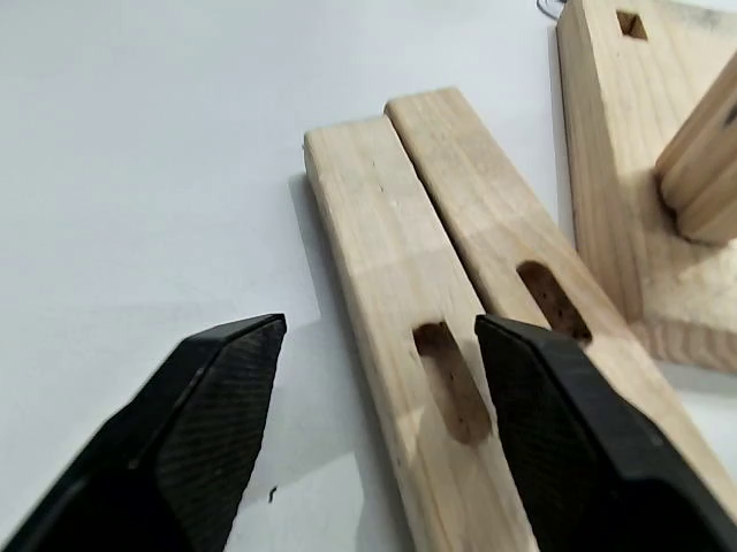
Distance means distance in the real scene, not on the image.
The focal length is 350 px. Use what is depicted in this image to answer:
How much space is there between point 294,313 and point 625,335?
106 millimetres

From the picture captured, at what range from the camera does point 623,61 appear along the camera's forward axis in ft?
0.58

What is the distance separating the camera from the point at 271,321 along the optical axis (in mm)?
89

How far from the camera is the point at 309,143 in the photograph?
14.3cm

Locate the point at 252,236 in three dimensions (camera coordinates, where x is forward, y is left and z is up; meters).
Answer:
(0.137, 0.049, 0.025)

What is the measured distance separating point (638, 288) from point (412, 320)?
0.08 metres

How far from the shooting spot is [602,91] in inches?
6.45

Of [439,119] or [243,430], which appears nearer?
[243,430]

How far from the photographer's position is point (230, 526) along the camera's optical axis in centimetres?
7.0

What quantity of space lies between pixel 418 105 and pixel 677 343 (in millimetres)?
136

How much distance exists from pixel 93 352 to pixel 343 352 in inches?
3.14

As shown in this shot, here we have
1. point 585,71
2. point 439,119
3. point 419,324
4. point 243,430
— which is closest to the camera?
point 243,430

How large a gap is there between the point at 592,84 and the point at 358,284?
16.5cm

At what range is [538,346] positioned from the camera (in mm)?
67

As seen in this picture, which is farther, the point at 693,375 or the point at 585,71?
the point at 585,71

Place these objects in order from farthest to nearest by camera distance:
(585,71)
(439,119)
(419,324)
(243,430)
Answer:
(585,71) → (439,119) → (419,324) → (243,430)

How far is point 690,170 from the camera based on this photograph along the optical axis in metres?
0.12

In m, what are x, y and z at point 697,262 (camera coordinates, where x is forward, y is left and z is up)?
(0.119, -0.110, 0.013)

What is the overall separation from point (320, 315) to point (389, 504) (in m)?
0.06

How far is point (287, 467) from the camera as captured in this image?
0.10 m

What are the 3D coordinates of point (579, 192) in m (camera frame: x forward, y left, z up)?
(0.160, -0.093, 0.050)

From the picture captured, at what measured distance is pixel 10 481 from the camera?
0.312 feet

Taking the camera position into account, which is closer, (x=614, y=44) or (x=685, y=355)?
(x=685, y=355)
